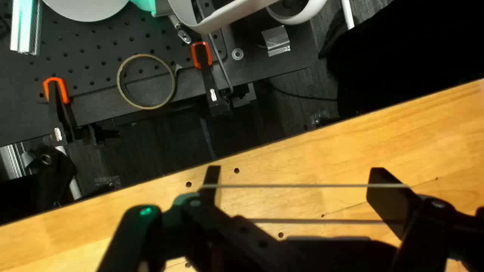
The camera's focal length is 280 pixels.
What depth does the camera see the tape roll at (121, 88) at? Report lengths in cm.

about 40.6 centimetres

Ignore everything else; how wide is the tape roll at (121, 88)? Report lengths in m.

about 0.083 metres

